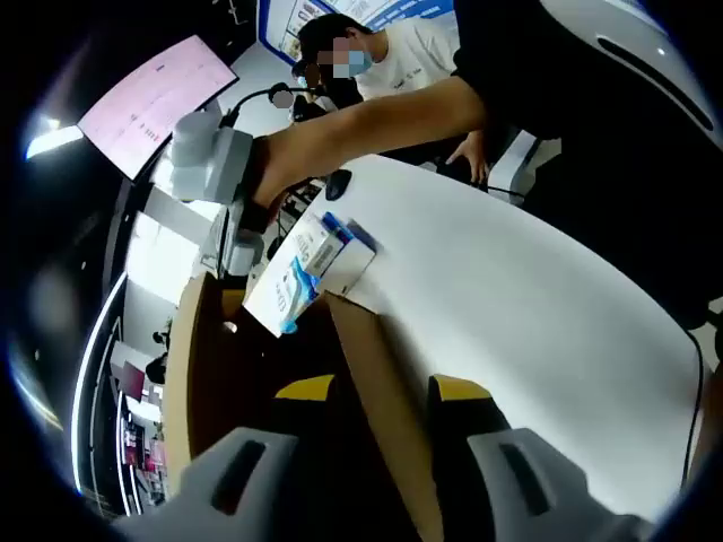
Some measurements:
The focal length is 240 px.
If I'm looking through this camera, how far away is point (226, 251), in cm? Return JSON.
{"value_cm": 18.0}
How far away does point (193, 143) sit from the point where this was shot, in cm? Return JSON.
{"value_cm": 11.6}
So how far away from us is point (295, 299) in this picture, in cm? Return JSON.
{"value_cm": 36.3}
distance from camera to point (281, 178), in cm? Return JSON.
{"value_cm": 17.6}
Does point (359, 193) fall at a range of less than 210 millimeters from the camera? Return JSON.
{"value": false}
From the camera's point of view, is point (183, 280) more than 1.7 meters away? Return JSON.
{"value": true}
